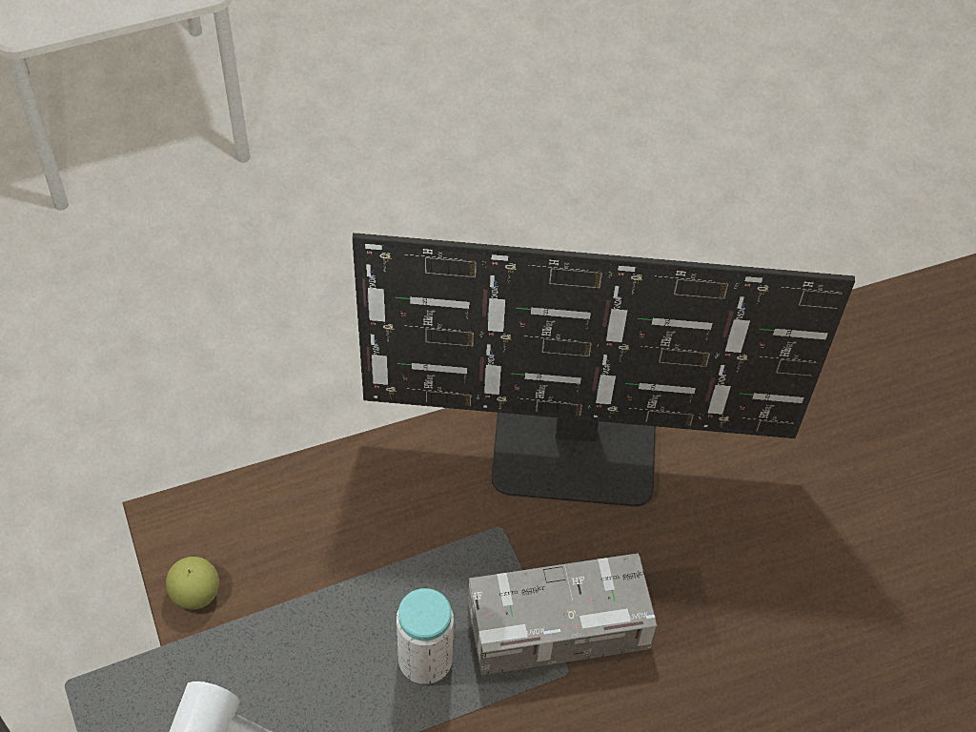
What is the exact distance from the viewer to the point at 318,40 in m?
3.479

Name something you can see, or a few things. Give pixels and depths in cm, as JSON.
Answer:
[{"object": "box", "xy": [560, 614], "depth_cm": 196.9}]

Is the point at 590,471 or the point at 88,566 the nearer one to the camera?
the point at 590,471

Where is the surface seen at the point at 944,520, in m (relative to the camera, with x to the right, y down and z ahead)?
(0.615, 0.209, 2.141)

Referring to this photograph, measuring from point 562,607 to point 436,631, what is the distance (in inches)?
7.32

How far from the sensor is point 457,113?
3.375 metres

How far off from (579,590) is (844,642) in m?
0.357

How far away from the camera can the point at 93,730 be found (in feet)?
6.388

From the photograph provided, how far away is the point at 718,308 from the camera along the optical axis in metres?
1.876

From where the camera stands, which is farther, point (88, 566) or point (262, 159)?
point (262, 159)

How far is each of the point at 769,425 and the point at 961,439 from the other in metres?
0.316

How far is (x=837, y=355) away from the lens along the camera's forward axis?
7.484ft

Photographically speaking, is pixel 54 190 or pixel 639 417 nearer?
pixel 639 417

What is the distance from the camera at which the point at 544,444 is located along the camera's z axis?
2.175 m

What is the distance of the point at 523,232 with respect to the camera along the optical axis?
320.8 centimetres

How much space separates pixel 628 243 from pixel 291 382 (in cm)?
74.1

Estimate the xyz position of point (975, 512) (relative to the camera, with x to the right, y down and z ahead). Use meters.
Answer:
(0.661, 0.198, 2.149)

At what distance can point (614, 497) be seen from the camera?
7.003 ft
